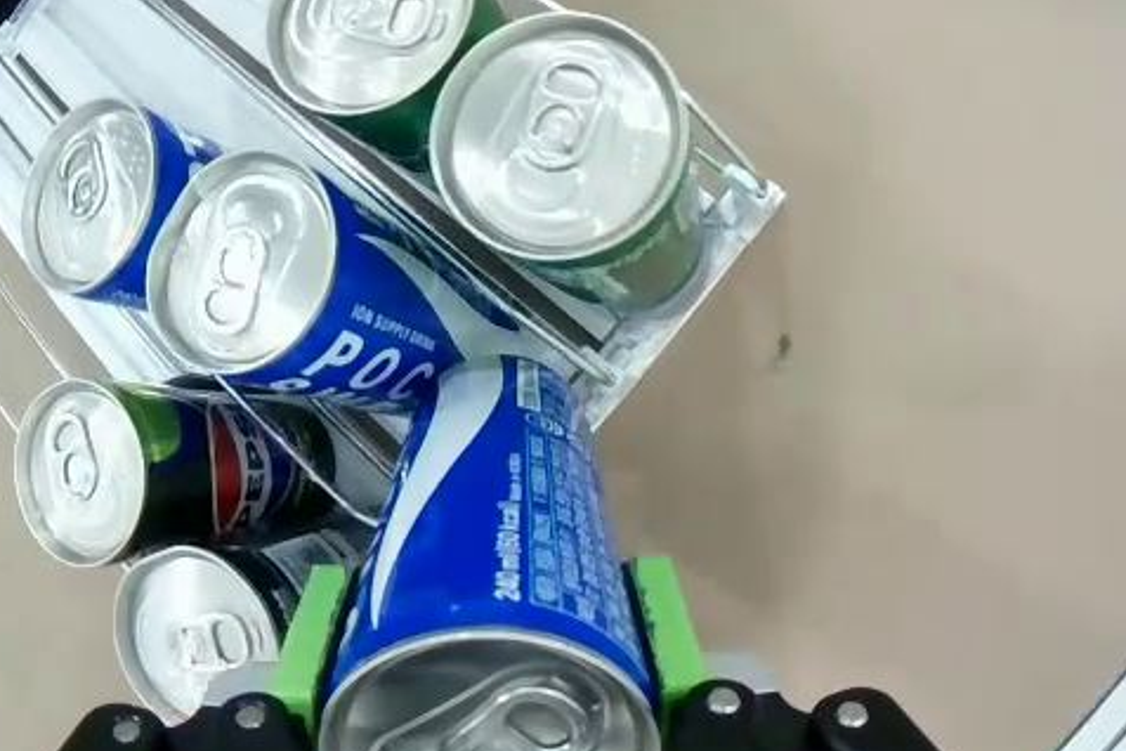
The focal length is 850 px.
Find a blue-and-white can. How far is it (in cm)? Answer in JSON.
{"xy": [487, 733], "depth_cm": 10.8}
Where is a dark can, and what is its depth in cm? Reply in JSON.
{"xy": [126, 471], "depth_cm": 20.9}
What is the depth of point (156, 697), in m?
0.20
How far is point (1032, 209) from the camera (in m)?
0.26
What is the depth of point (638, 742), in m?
0.11
